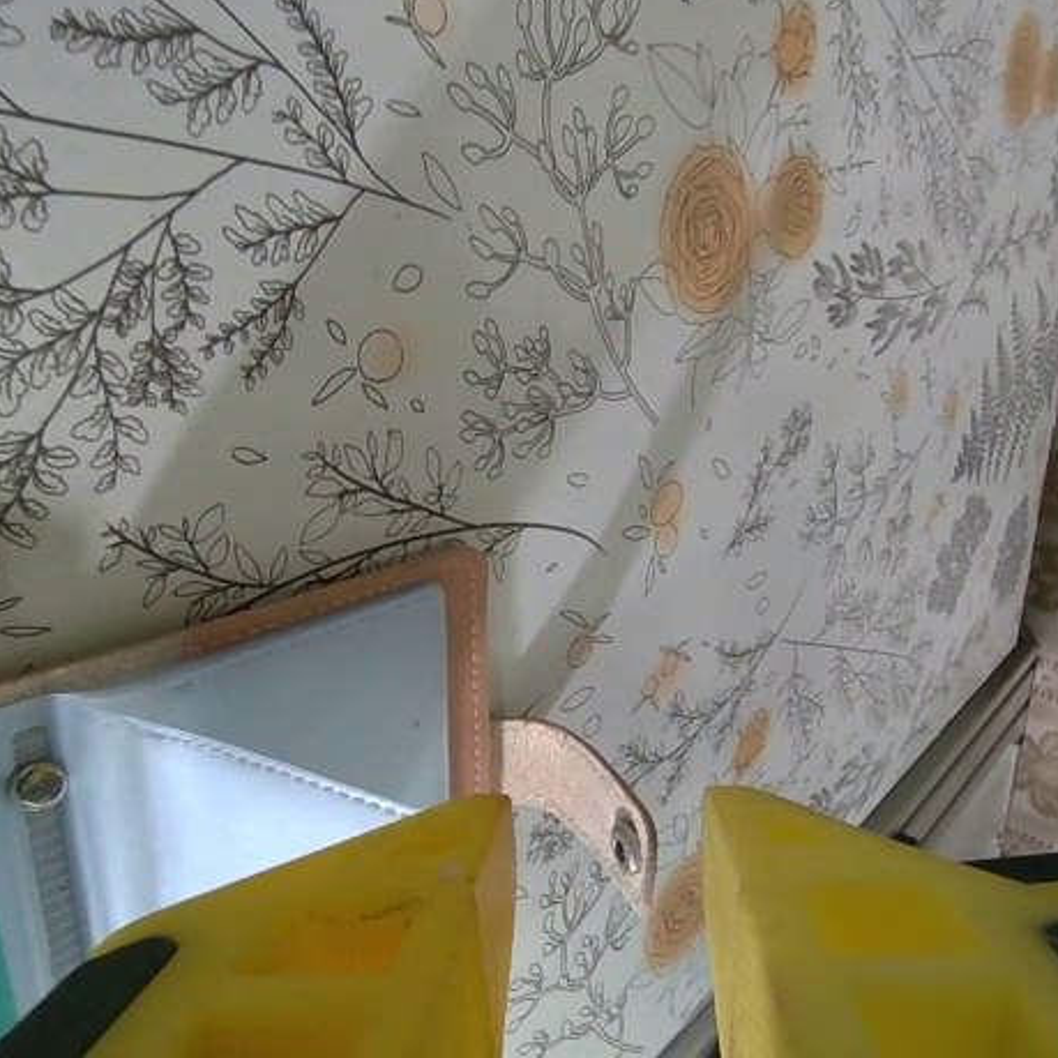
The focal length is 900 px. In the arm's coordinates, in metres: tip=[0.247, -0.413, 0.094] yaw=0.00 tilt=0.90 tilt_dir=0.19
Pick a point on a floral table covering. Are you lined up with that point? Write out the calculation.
Floral table covering: at (286, 273)
Where the gripper would land if lowered straight down: (262, 656)
Offset right in the picture: about 0.016 m
Offset up in the picture: about 0.054 m
Picture right, in the arm's axes = (cos(yaw), sin(yaw)) = (cos(0.00), sin(0.00)) = (1.000, 0.000)
Picture up, in the arm's axes = (-sin(yaw), cos(yaw)) = (0.000, 1.000)
Move = offset right * picture right + offset up * picture up = 0.016 * (1.000, 0.000) + 0.054 * (0.000, 1.000) = (0.016, 0.054) m
Target = tip + move = (0.247, -0.413) + (0.016, 0.054) = (0.263, -0.359) m
Length of the move = sqrt(0.016^2 + 0.054^2) = 0.056 m
Lined up (within 0.02 m)? 0.056 >= 0.02, so no
